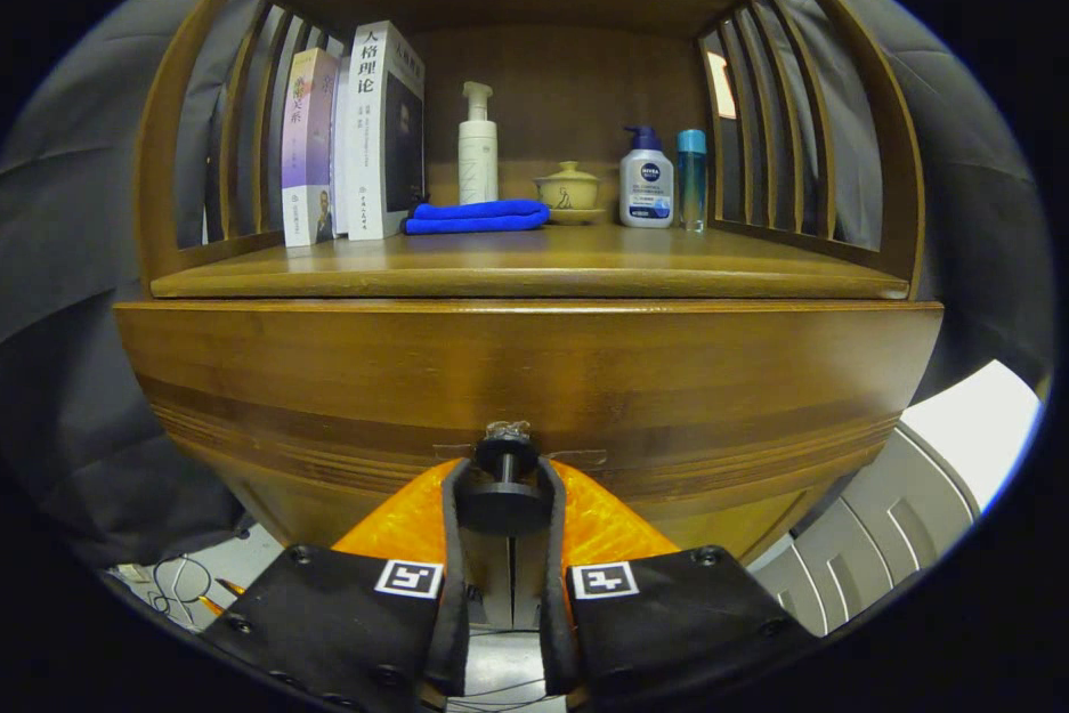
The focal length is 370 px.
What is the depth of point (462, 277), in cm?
14.2
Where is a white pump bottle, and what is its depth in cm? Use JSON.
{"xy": [477, 150], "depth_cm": 35.0}
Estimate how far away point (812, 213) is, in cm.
24.4
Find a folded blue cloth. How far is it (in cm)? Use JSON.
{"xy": [477, 217], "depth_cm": 32.7}
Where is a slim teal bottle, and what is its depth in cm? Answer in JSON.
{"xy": [691, 176], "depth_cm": 36.4}
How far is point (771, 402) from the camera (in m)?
0.14
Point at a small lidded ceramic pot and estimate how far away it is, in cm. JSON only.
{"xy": [568, 189], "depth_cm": 37.0}
